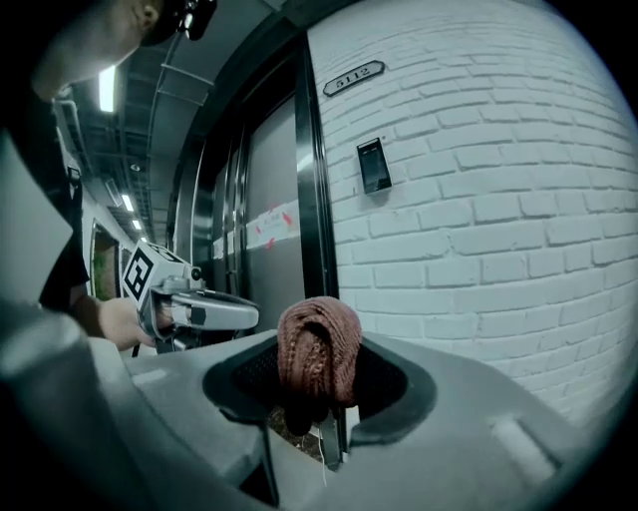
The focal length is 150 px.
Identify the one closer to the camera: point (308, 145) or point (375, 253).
Should be point (375, 253).
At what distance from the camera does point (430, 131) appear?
Estimated at 0.271 m.
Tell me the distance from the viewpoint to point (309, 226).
Depth: 0.447 m.
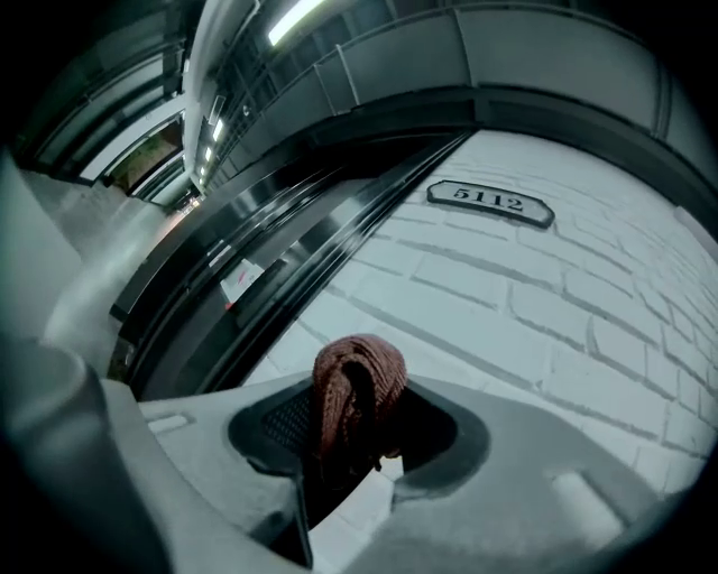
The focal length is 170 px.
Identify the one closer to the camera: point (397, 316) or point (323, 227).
Should be point (397, 316).
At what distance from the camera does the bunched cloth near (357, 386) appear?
Estimated at 0.070 m.
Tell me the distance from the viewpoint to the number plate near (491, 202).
Depth: 0.265 m.
